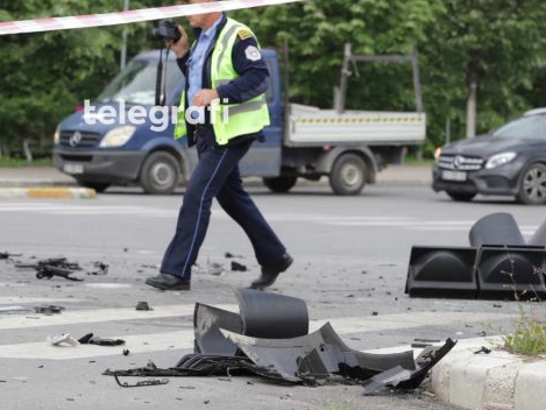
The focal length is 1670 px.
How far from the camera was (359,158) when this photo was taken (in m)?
28.3

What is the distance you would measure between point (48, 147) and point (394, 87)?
11.7m

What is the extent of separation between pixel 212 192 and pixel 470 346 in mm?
3667

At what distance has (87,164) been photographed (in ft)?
84.7

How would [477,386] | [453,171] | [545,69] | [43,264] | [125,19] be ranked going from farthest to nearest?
[545,69], [453,171], [43,264], [125,19], [477,386]

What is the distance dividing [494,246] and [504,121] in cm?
4787

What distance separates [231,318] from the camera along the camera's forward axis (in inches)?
295

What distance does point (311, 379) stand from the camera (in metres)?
6.89

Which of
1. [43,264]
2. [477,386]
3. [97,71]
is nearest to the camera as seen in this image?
[477,386]

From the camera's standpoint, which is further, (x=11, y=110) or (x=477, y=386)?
(x=11, y=110)

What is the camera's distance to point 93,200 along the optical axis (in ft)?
76.2

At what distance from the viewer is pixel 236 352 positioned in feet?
23.7

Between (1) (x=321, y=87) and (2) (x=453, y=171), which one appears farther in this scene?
(1) (x=321, y=87)

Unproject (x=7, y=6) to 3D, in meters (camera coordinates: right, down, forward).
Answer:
(-5.96, -4.46, 37.44)

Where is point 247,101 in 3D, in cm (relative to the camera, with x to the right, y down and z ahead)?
(-16, -64, 1036)

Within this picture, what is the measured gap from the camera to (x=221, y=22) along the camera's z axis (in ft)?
34.1

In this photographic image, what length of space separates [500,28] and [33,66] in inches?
688

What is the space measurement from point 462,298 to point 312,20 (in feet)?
99.2

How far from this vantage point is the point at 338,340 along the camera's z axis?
24.3 ft

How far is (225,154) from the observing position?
10.3m

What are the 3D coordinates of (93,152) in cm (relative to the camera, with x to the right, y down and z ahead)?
(-276, -82, 2575)

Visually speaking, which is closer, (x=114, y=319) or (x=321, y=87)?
(x=114, y=319)

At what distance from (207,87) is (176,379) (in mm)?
3805
